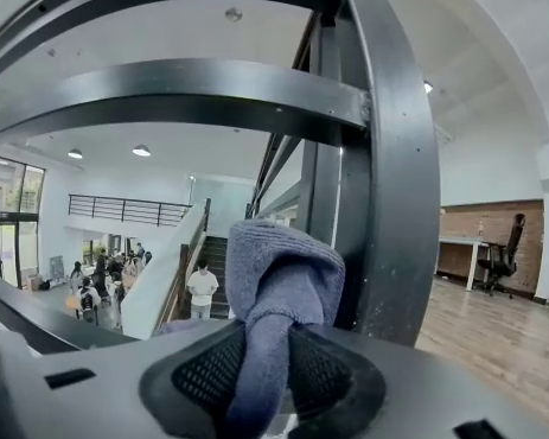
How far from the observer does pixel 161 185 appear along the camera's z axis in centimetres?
619.7

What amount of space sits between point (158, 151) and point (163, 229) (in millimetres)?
2914

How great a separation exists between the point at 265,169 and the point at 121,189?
24.329 feet

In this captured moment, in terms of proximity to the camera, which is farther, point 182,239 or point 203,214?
point 203,214

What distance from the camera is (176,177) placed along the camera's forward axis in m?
6.372

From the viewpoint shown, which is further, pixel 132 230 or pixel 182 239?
pixel 132 230

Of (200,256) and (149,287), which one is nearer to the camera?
(149,287)

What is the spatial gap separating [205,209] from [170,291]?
336.9 centimetres

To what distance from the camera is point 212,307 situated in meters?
3.869

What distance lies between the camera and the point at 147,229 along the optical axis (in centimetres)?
578.0

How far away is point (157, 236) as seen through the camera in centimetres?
583.1

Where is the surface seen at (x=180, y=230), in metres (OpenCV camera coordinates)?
(-2.158, 0.240, 3.831)

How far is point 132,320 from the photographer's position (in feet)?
6.040

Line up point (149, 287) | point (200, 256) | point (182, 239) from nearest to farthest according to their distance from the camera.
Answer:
point (149, 287), point (182, 239), point (200, 256)

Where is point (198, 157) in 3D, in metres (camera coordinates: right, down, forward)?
(-2.761, -2.329, 6.164)

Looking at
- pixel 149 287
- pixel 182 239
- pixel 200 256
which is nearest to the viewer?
pixel 149 287

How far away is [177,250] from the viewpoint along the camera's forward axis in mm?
3630

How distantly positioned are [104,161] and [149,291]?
6.647 meters

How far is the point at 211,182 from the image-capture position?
25.870 feet

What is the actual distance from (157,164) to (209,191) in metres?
2.520

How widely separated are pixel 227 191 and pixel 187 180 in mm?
1811

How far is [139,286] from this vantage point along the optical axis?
6.863 feet

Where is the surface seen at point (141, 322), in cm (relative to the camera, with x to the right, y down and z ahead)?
(-200.5, 153.4, 206.5)
